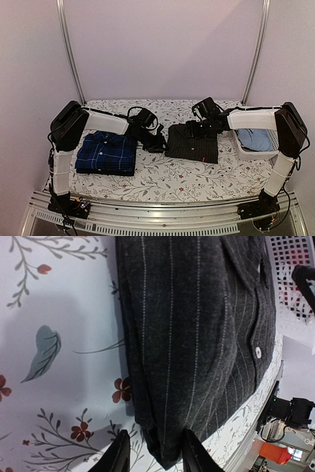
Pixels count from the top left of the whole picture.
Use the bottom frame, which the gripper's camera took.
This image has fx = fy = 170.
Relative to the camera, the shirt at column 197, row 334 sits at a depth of 7 centimetres.
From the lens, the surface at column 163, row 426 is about 8 centimetres away.
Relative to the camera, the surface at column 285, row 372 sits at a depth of 54 centimetres.
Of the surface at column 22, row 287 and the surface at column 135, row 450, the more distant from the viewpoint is the surface at column 135, row 450.
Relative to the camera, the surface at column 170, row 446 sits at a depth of 9 centimetres.
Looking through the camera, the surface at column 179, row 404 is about 8 centimetres away.
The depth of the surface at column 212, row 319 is 7 centimetres.
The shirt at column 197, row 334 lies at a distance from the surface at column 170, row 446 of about 6 centimetres.
